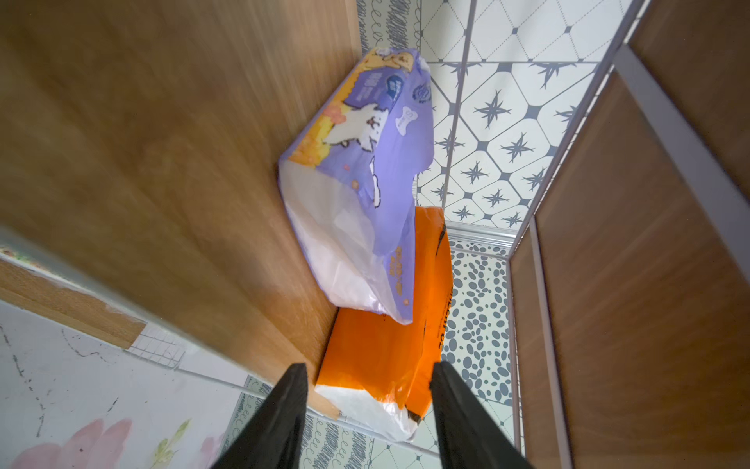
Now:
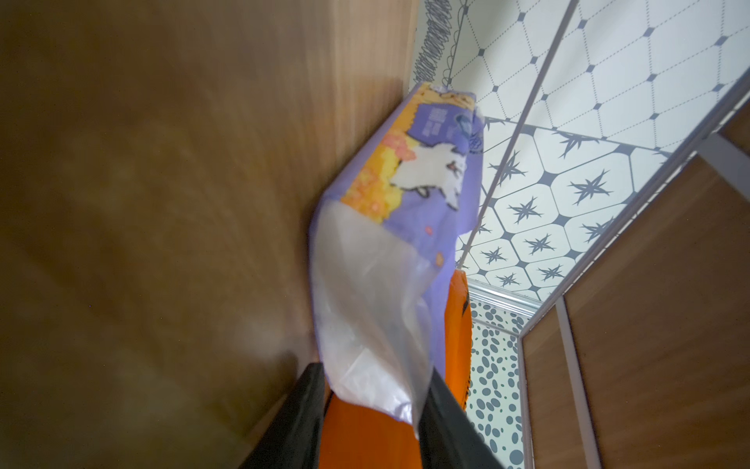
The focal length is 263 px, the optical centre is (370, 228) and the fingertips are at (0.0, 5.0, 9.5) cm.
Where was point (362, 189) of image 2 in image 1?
[303, 150]
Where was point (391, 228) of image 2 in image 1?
[321, 170]
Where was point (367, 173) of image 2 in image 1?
[307, 138]
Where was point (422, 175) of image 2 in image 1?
[347, 132]
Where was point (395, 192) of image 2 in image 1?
[325, 147]
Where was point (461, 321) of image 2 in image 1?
[437, 246]
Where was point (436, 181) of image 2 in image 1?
[356, 135]
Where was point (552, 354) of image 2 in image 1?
[527, 266]
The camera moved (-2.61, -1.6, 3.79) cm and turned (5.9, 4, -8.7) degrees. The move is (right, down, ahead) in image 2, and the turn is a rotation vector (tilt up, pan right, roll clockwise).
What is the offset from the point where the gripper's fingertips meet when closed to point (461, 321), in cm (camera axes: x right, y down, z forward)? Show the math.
Same point in image 1: (437, 246)
Lens distortion: small
Without the rotation = (437, 246) rotated by (-5.9, -4, 8.7) degrees = (413, 282)
Shift in x = 413 - 461 = -48 px
Pixels from centre = 413 - 370 = 43 px
Depth = (focal length * move right - pixels from centre * move ahead) / shift = (263 * (-2.61) - 43 * 3.79) / (-48) = (-686.43 - 162.97) / (-48) = -849.4 / (-48) = 17.7 cm
Right of the camera ~ 6.2 cm
Down from the camera ~ 5.8 cm
Offset = (right, down, depth) - fingertips = (6.2, 5.8, 17.7) - (0.0, 5.0, 9.5) = (6.2, 0.8, 8.2) cm
Is that point where the fingertips would close? no
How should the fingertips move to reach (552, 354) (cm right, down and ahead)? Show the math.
Same point in image 1: (527, 266)
Lens distortion: small
Without the rotation = (527, 266) rotated by (-5.9, -4, 8.7) degrees = (497, 314)
Shift in x = 497 - 552 = -55 px
Pixels from centre = 497 - 370 = 127 px
Depth = (focal length * move right - pixels from centre * move ahead) / shift = (263 * (-2.61) - 127 * 3.79) / (-55) = (-686.43 - 481.33) / (-55) = -1167.76 / (-55) = 21.2 cm
Right of the camera ~ 14.7 cm
Down from the camera ~ 9.6 cm
Offset = (right, down, depth) - fingertips = (14.7, 9.6, 21.2) - (0.0, 5.0, 9.5) = (14.7, 4.6, 11.7) cm
Is that point where the fingertips would close? no
